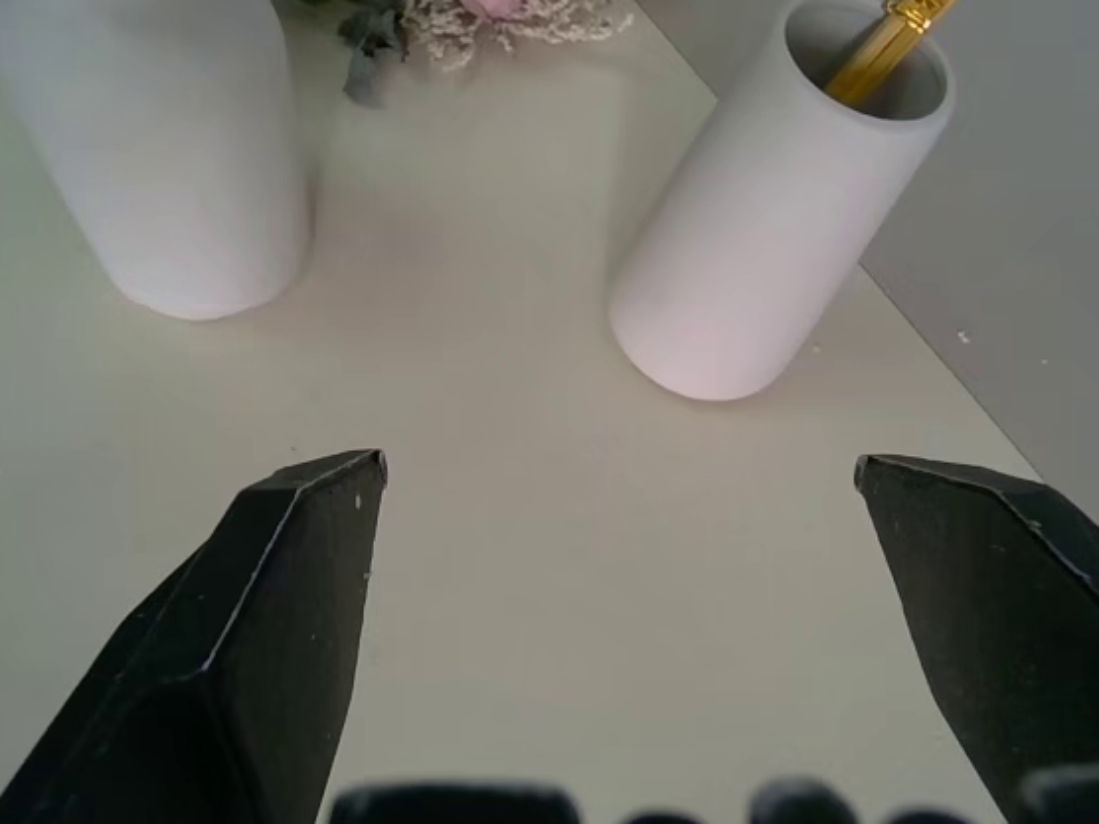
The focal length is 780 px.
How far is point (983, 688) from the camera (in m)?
0.078
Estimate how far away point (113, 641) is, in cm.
6.0
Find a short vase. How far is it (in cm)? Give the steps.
Location: (145, 113)
Opposite edges: (30, 137), (292, 89)
Size in pixels = sqrt((292 - 30)**2 + (137 - 89)**2) = 266 px
True size ~ 7.4 cm
Distance = focal length * true size / size in pixels = 780 * 7.4 / 266 = 21.7 cm
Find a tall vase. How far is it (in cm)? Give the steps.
Location: (777, 202)
Opposite edges: (693, 144), (860, 253)
Size in pixels = sqrt((860 - 693)**2 + (253 - 144)**2) = 199 px
True size ~ 6.3 cm
Distance = focal length * true size / size in pixels = 780 * 6.3 / 199 = 24.7 cm
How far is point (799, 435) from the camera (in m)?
0.321
